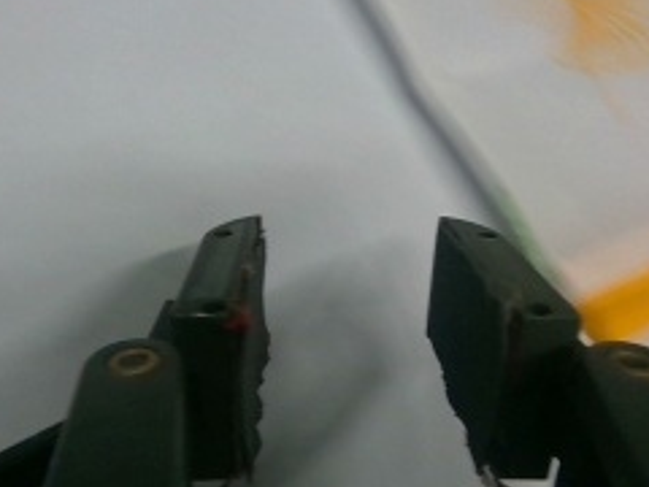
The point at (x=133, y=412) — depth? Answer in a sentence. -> The point at (x=133, y=412) has a depth from the camera of 61 mm.
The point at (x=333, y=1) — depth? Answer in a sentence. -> The point at (x=333, y=1) has a depth from the camera of 162 mm.
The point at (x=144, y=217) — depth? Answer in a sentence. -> The point at (x=144, y=217) has a depth from the camera of 120 mm.
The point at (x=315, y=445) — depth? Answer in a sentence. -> The point at (x=315, y=445) has a depth from the camera of 110 mm.
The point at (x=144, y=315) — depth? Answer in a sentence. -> The point at (x=144, y=315) has a depth from the camera of 111 mm.
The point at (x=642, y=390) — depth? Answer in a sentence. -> The point at (x=642, y=390) has a depth from the camera of 66 mm.
